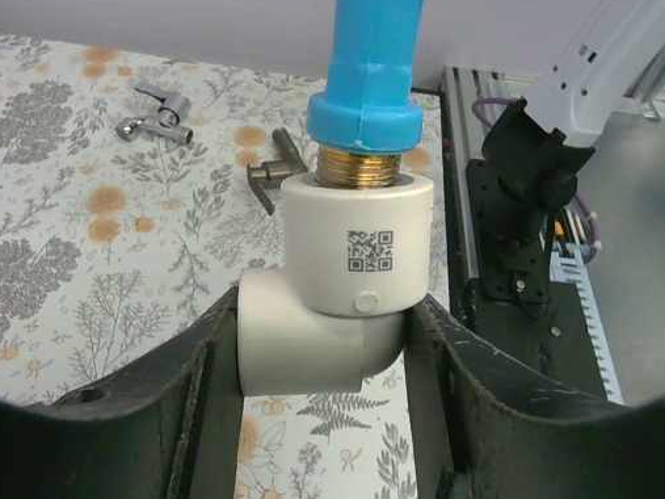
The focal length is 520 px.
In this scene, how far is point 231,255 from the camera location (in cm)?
51.3

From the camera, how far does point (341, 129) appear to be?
114mm

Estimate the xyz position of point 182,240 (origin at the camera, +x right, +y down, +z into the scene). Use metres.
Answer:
(-0.150, -0.009, 0.517)

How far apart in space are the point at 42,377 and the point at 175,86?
0.406 metres

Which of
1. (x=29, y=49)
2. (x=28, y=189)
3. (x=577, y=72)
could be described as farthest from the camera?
(x=29, y=49)

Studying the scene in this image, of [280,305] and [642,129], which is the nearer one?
[280,305]

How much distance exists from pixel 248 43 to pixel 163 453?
0.757 metres

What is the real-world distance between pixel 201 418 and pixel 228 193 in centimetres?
49.2

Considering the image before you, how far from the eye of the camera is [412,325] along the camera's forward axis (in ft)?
0.415

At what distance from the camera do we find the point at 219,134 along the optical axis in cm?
61.9

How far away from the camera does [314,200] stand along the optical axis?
11.5 cm

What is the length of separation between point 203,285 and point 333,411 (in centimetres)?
16.9

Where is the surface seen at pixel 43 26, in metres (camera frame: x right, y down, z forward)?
(-0.425, -0.327, 0.742)

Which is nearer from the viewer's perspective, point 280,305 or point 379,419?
point 280,305

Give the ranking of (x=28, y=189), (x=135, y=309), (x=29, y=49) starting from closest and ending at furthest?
(x=135, y=309) → (x=28, y=189) → (x=29, y=49)

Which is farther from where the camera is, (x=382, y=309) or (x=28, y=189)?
(x=28, y=189)

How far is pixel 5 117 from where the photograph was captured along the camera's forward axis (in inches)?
23.65

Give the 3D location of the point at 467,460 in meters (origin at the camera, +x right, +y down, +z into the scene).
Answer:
(0.021, 0.032, 0.079)

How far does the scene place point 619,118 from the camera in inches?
28.35

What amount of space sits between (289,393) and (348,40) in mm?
86

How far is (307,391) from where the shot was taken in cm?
13.2

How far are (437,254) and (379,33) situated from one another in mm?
449

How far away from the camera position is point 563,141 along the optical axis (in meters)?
0.423
